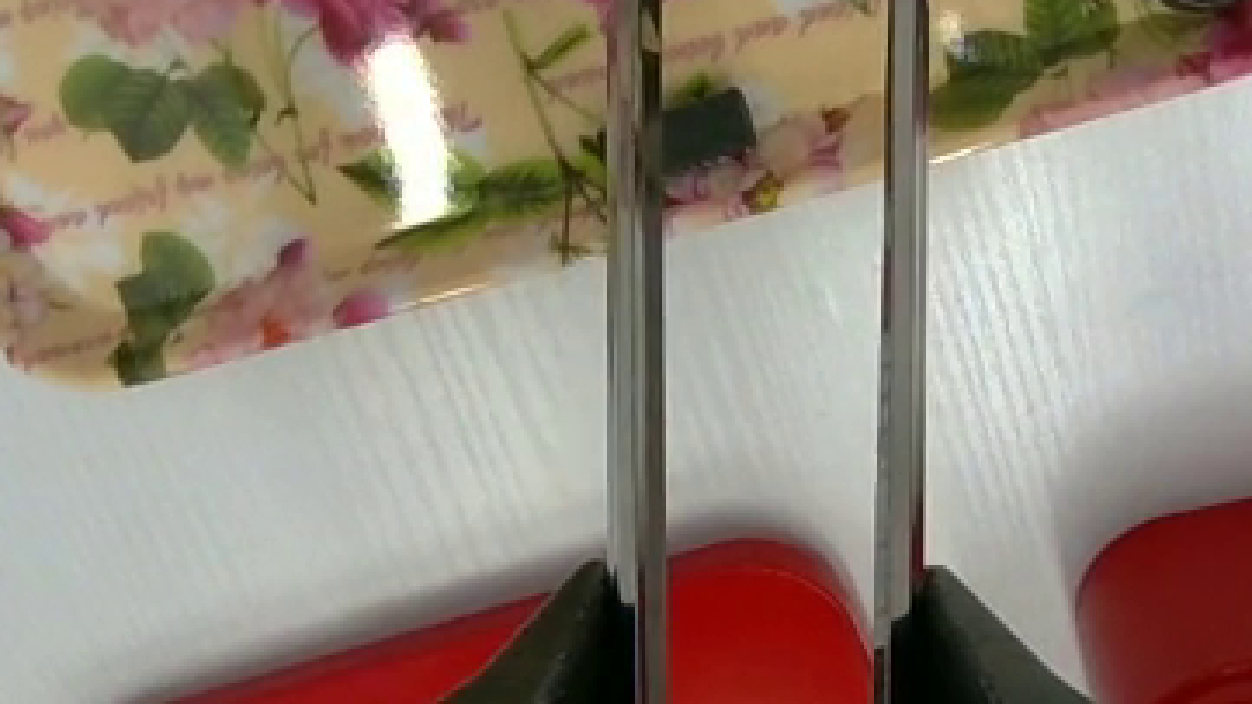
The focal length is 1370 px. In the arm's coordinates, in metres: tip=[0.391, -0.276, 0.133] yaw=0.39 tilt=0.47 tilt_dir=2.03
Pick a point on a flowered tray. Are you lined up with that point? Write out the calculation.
Flowered tray: pixel (192, 8)
Spot straight below the gripper: (790, 288)
Error right in the image ≈ -0.104 m
Error up in the image ≈ 0.050 m
Image right, in the arm's axes = (cos(yaw), sin(yaw)) = (cos(0.39), sin(0.39)) = (0.925, 0.380)
Image up, in the arm's axes = (-sin(yaw), cos(yaw)) = (-0.380, 0.925)
Move = error right * image right + error up * image up = -0.104 * (0.925, 0.380) + 0.050 * (-0.380, 0.925) = (-0.115, 0.007) m
New position = tip + move = (0.391, -0.276) + (-0.115, 0.007) = (0.276, -0.269) m
Length of the move = sqrt((-0.115)^2 + 0.007^2) = 0.115 m
Lined up (within 0.02 m)? 0.115 >= 0.02, so no
